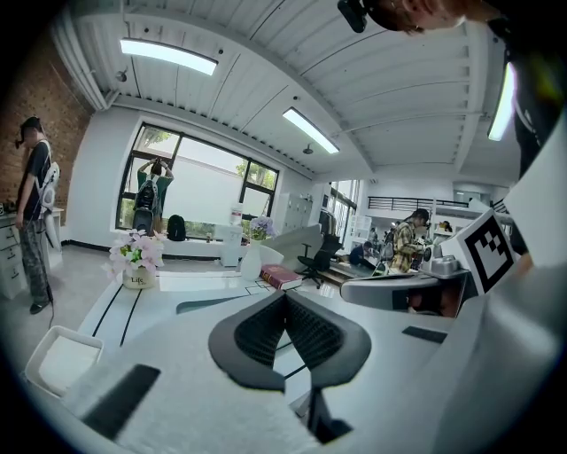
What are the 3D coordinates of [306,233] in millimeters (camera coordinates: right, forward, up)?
(613, 3404, -208)

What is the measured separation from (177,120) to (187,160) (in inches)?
34.92

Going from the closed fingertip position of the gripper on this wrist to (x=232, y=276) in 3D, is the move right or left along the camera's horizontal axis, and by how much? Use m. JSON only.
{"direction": "left", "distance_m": 0.262}

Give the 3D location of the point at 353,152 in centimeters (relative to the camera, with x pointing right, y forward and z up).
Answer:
(154.1, 250.6, 160.5)

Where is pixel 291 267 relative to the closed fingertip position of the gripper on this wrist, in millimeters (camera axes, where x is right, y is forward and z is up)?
(160, 2683, -844)

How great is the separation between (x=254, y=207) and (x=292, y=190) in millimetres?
1207

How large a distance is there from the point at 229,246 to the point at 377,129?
11.241 ft

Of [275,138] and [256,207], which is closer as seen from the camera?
[275,138]

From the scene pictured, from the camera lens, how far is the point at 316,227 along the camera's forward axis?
3.790 m

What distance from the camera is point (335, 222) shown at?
463.6 centimetres

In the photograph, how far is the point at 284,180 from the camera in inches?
141.95

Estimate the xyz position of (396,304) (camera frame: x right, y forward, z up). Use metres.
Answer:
(0.112, 0.097, -0.078)

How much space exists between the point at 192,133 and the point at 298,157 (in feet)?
8.597

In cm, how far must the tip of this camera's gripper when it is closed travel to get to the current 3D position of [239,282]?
55.7

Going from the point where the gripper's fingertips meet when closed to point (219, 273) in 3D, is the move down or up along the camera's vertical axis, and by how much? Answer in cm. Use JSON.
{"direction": "down", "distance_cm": 18.8}

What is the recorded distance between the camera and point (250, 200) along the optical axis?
3.435 metres

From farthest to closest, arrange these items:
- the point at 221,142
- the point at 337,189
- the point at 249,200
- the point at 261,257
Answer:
the point at 337,189, the point at 249,200, the point at 221,142, the point at 261,257

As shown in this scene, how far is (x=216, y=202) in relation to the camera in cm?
288.8

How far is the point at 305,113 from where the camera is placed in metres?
1.799

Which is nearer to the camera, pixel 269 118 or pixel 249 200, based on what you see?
pixel 269 118

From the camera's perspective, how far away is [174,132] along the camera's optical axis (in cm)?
202.6

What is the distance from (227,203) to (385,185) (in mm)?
6641

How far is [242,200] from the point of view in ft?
10.576

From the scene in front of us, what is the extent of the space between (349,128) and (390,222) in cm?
535.1

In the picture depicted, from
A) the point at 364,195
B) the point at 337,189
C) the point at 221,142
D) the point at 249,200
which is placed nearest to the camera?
the point at 221,142

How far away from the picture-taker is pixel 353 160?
111.76 inches

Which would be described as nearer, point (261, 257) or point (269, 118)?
point (261, 257)
